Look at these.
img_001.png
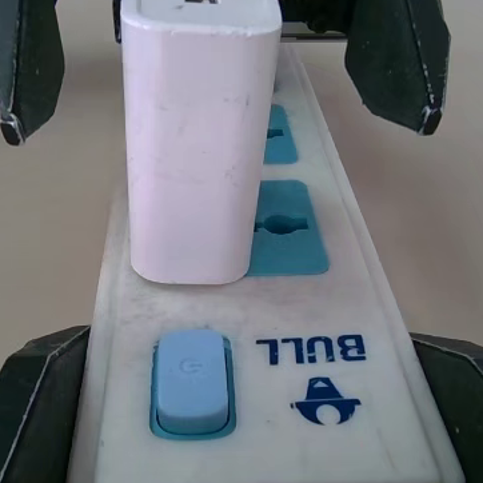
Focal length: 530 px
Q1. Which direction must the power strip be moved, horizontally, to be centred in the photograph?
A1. left

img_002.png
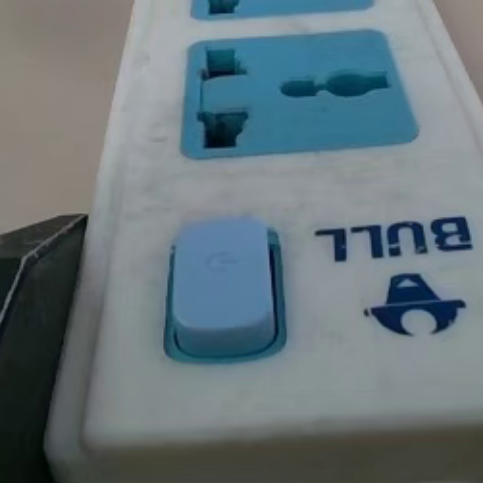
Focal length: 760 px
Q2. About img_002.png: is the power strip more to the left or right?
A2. right

